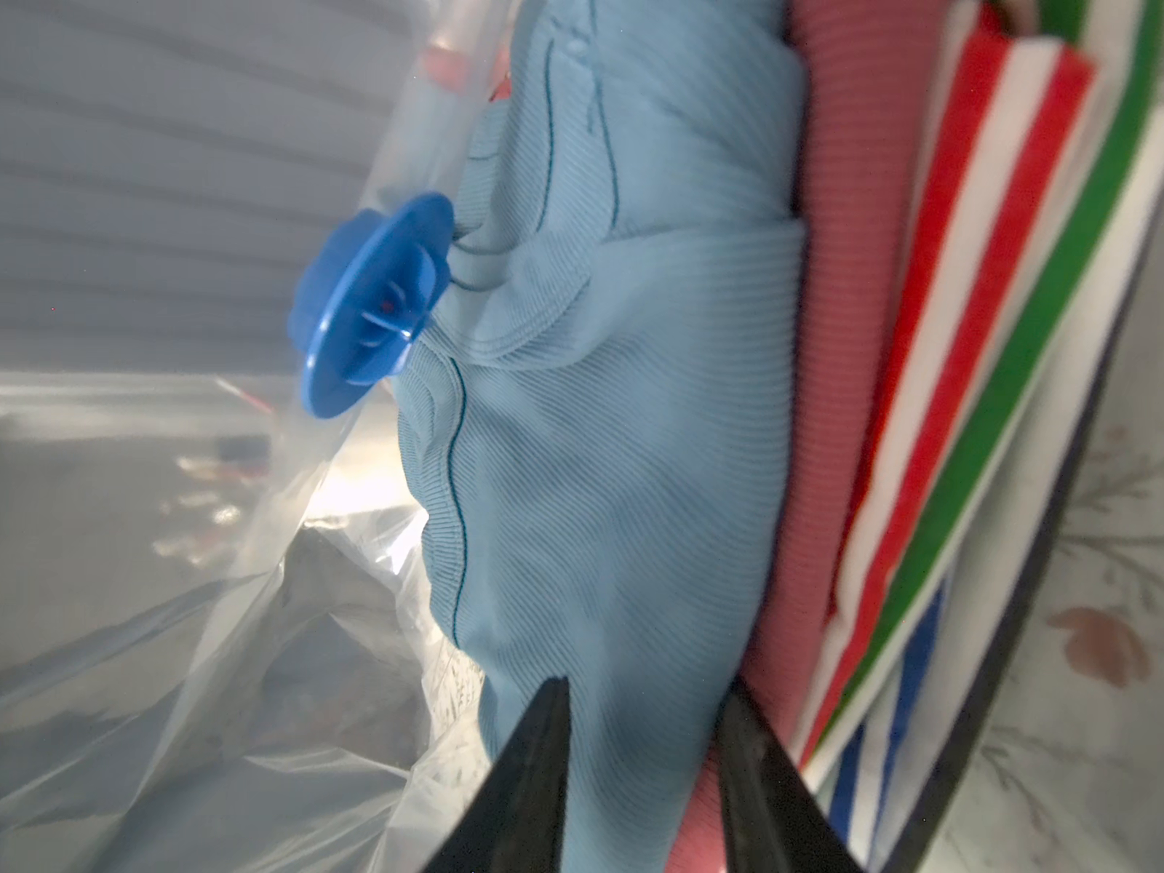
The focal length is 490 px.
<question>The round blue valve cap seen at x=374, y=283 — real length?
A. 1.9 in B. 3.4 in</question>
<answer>A</answer>
